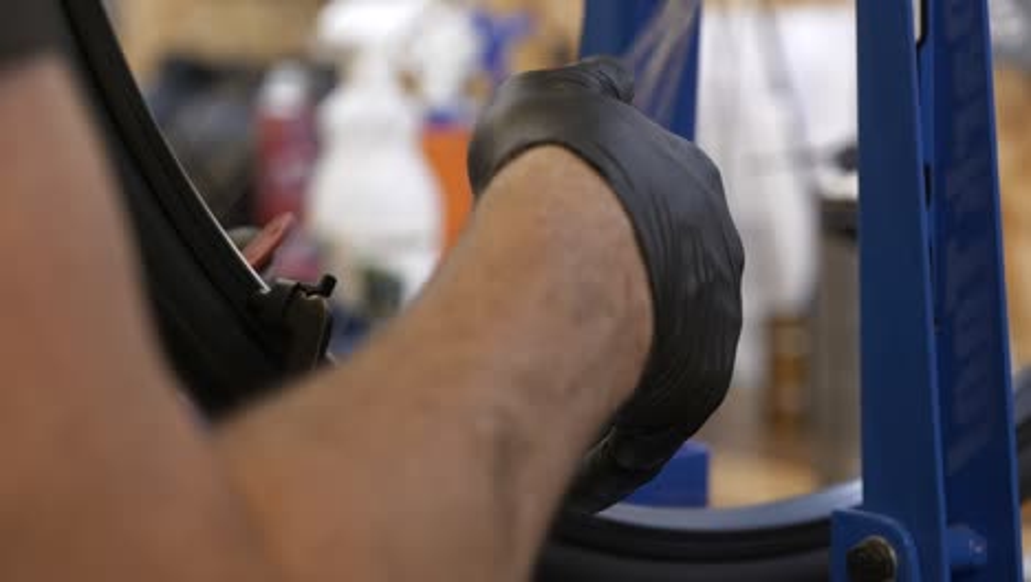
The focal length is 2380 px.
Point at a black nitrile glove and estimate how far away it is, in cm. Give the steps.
Location: (664, 243)
Opposite edges: (584, 62), (686, 437)
Size in pixels = sqrt((686 - 584)^2 + (437 - 62)^2) = 389 px
Physical size: about 12.4 cm
Distance from the camera = focal length * physical size / size in pixels = 2380 * 12.4 / 389 = 75.9 cm
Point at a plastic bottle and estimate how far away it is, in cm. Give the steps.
Location: (287, 166)
Opposite edges: (285, 62), (291, 278)
Size in pixels = sqrt((291 - 285)^2 + (278 - 62)^2) = 216 px
Physical size: about 18.3 cm
Distance from the camera = focal length * physical size / size in pixels = 2380 * 18.3 / 216 = 201.6 cm
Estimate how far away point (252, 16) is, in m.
2.304
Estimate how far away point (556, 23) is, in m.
1.963
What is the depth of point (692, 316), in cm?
75.9
